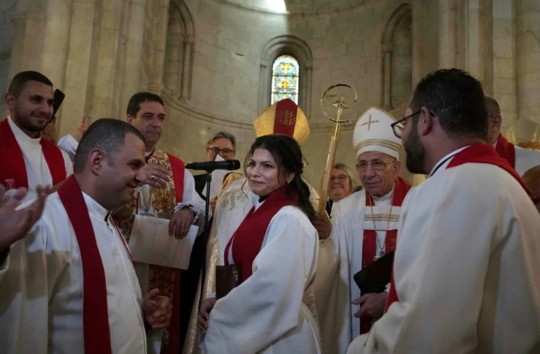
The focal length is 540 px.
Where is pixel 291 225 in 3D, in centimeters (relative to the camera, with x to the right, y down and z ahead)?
(10, 24, 267)

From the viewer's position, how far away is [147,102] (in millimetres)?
3980

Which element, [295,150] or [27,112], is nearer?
[295,150]

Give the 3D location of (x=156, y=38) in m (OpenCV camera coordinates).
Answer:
(-2.23, -2.73, 10.62)

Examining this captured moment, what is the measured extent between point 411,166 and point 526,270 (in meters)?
0.56

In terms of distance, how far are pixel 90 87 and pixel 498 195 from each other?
7.05 m

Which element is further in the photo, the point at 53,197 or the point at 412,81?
the point at 412,81

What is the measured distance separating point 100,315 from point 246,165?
1.42m

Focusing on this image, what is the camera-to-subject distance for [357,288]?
3.73m

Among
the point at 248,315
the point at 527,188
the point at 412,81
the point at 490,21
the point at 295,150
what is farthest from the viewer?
the point at 412,81

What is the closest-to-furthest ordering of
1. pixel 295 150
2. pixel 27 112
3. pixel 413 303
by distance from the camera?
pixel 413 303, pixel 295 150, pixel 27 112

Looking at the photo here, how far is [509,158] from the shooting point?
3982 millimetres

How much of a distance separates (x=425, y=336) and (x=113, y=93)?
728cm

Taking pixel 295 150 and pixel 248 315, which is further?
pixel 295 150

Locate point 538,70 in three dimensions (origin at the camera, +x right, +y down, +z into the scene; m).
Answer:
(3.45, -1.36, 6.92)

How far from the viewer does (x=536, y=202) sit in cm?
255

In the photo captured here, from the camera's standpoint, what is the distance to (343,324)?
363 centimetres

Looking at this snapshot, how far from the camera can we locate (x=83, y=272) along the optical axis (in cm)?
215

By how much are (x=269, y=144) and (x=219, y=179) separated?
7.12 ft

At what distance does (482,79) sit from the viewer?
24.0 ft

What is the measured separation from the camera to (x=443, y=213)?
5.49ft

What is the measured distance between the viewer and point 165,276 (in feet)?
12.8

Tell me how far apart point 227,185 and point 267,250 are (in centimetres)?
178
